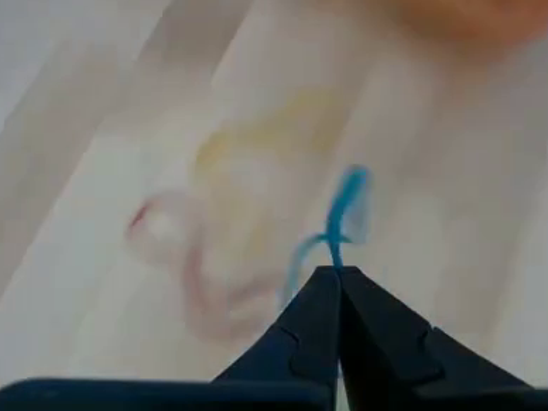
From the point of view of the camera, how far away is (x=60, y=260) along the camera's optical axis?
0.261 meters

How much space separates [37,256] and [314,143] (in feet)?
0.582

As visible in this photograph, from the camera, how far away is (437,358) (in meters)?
0.063

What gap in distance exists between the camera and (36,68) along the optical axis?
10.98 inches

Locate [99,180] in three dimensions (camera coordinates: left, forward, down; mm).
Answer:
(103, 272, -15)

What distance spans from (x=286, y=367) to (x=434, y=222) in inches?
10.03

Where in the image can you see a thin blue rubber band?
(339,225)

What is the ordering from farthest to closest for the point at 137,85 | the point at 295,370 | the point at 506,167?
the point at 506,167
the point at 137,85
the point at 295,370

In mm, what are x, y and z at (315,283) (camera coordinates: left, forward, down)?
(-9, 95, 16)

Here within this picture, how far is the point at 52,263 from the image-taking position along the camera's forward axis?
0.260 meters

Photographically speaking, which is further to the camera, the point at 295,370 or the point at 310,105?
the point at 310,105

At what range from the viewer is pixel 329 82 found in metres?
0.302

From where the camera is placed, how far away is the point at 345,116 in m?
0.299

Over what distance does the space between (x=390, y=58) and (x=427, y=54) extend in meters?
0.027

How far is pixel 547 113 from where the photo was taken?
1.046 ft

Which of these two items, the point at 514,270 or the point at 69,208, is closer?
the point at 69,208

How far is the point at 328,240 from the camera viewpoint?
0.283 m

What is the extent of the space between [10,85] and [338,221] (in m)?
0.215
